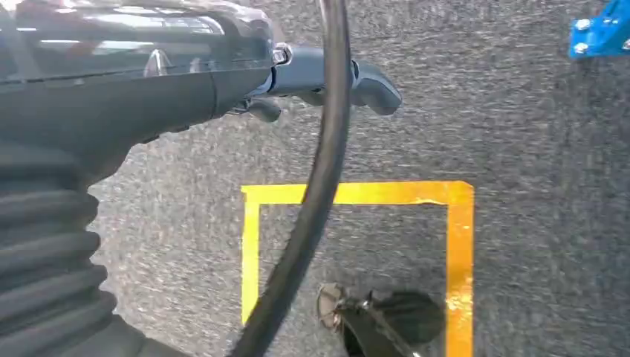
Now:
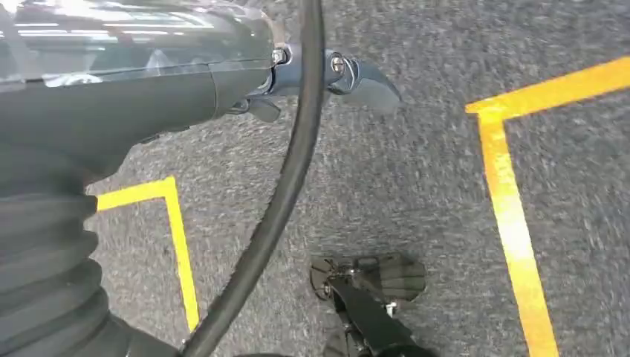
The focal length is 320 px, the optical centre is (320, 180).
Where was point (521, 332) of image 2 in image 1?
out of view
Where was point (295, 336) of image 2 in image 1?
out of view
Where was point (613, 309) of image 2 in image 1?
out of view
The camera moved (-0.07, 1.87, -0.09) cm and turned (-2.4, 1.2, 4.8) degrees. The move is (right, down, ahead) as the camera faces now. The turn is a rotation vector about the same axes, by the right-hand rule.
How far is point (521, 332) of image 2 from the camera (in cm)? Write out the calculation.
Match in image 1: out of view, so can't triangulate
Depth: about 40.6 cm
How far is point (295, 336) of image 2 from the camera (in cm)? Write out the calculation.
Match in image 1: out of view, so can't triangulate
Depth: about 52.3 cm
